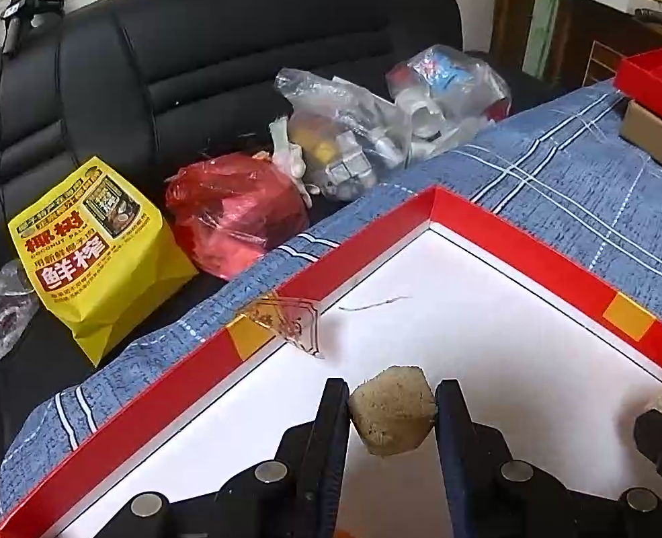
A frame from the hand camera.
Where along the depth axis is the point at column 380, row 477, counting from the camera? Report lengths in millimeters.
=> Approximately 138 mm
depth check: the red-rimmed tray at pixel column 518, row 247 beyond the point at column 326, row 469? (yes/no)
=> Yes
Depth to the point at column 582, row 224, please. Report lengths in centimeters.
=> Approximately 24.3 cm
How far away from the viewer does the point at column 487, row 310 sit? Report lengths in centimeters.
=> Approximately 18.9 cm
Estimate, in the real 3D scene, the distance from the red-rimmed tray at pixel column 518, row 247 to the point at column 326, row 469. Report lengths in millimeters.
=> Approximately 161 mm
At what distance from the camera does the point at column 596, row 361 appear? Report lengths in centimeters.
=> Approximately 16.7 cm
